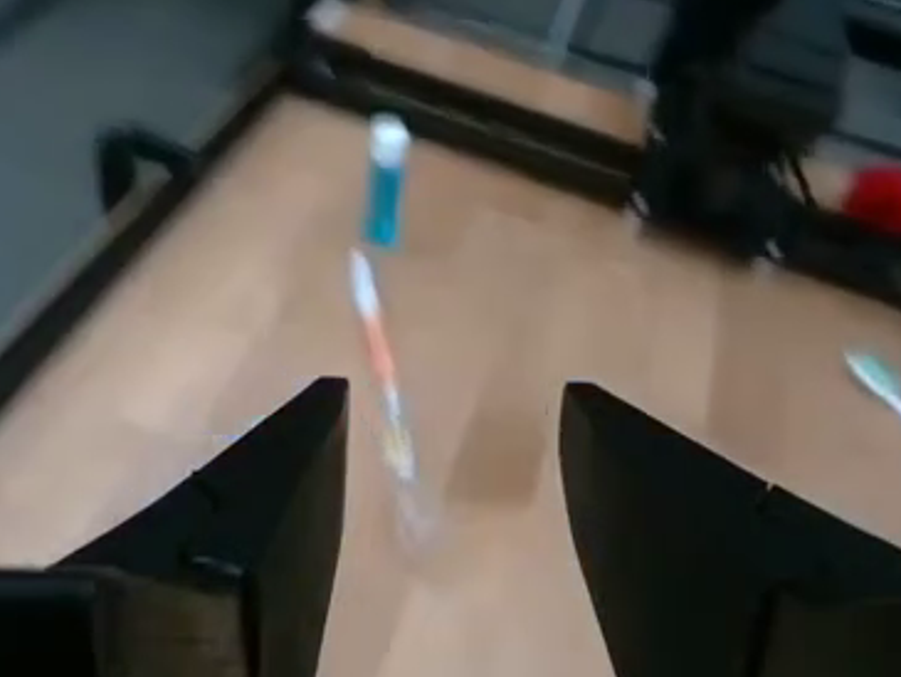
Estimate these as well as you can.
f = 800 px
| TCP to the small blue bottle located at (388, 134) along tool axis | 430 millimetres |
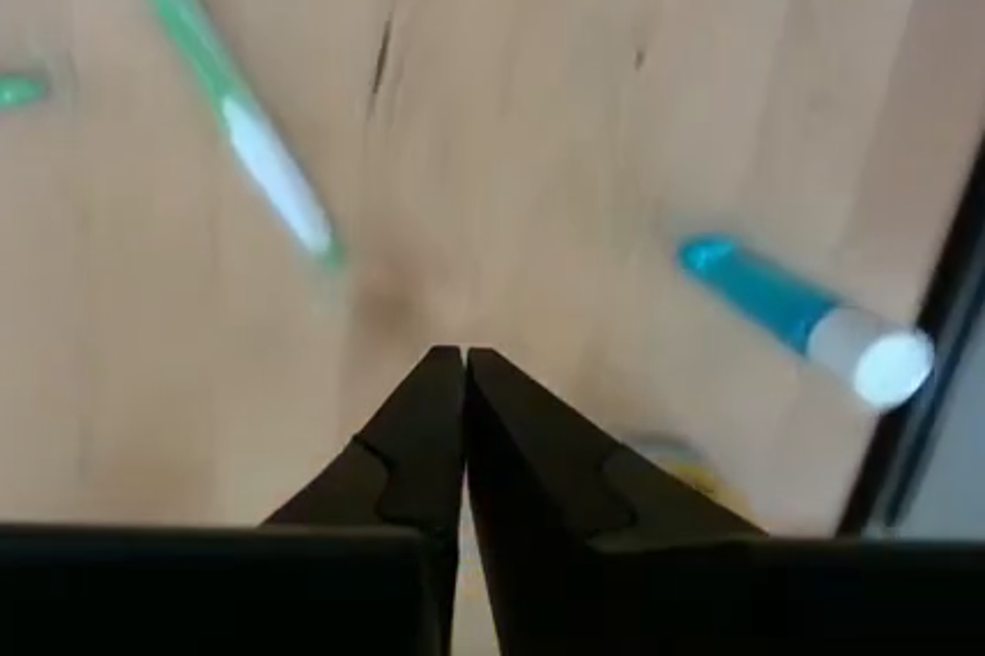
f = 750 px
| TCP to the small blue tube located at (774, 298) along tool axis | 119 millimetres |
